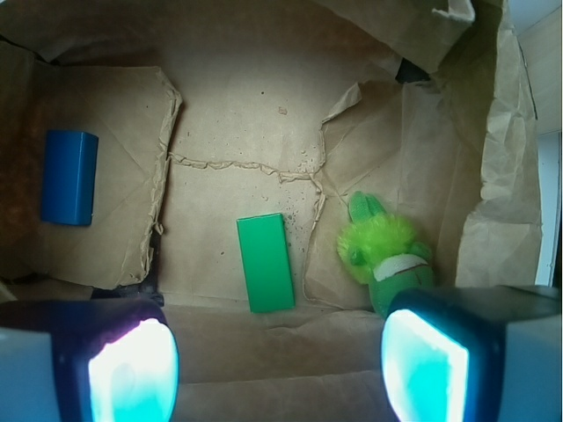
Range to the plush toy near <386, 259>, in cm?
It's roughly 15.9 cm from the lens.
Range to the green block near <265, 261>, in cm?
It's roughly 19.2 cm from the lens.
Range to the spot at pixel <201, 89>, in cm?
It's roughly 19.9 cm from the lens.
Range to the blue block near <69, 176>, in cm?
It's roughly 19.1 cm from the lens.
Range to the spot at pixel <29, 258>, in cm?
It's roughly 19.8 cm from the lens.
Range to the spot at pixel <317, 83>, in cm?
It's roughly 19.7 cm from the lens.
